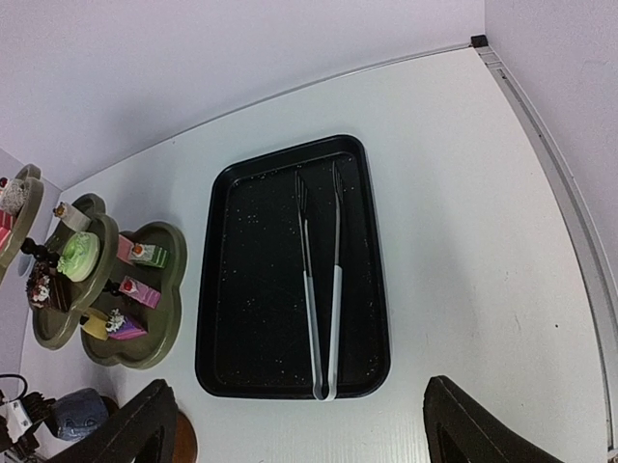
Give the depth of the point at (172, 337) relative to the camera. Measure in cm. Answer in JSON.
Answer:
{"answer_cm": 43.9}
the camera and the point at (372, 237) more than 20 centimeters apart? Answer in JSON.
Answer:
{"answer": true}
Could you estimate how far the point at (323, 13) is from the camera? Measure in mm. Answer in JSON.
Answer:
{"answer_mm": 462}
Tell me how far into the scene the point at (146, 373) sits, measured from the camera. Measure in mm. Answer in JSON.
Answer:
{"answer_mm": 435}
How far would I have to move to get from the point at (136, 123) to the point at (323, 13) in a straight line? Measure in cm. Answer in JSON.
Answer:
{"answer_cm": 45.6}
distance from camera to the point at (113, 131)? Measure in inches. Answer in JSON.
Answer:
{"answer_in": 25.8}
